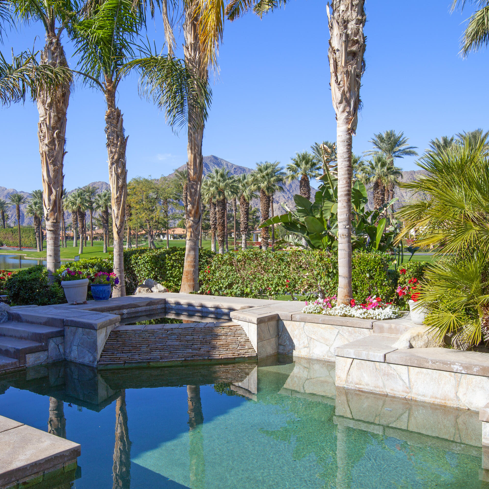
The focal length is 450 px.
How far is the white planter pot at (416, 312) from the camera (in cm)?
683.6
